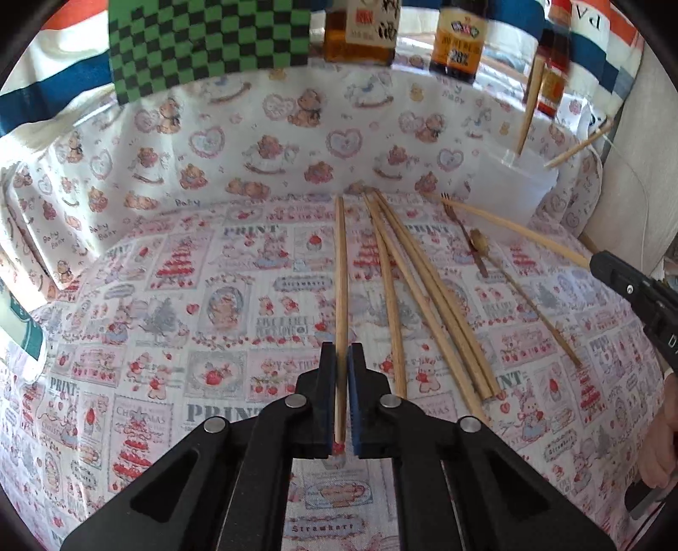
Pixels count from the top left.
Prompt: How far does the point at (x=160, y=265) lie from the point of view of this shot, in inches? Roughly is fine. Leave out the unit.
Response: 8

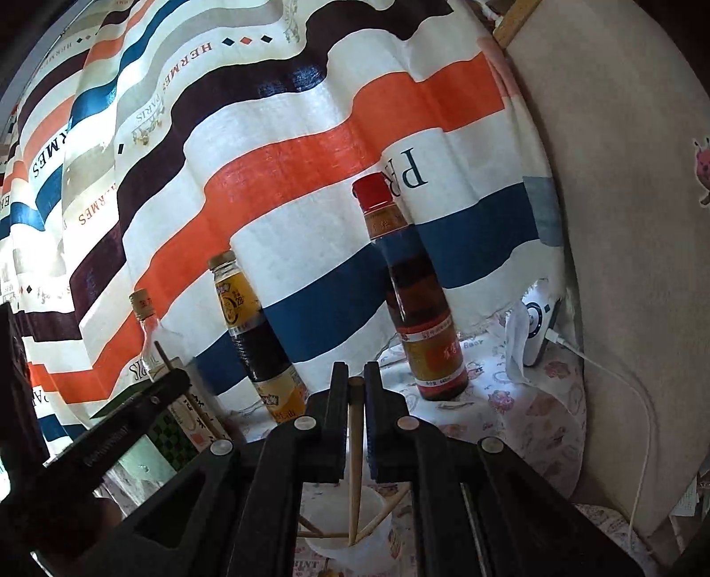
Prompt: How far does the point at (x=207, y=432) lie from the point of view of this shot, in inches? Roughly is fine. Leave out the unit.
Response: 11

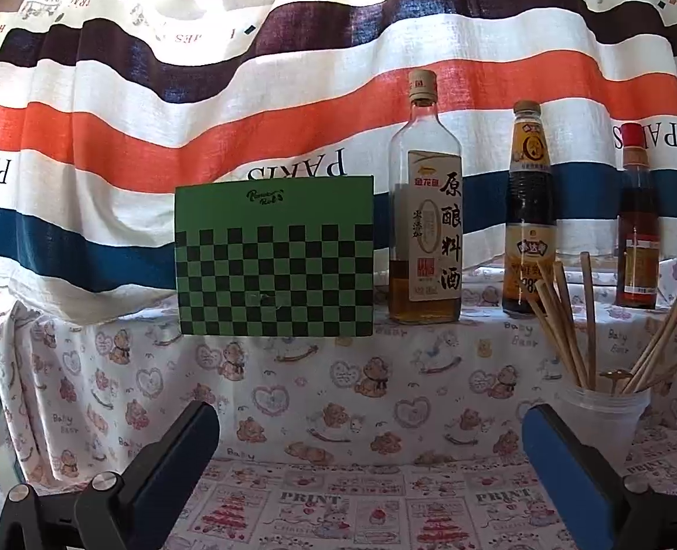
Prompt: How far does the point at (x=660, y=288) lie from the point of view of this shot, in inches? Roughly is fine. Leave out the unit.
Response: 15

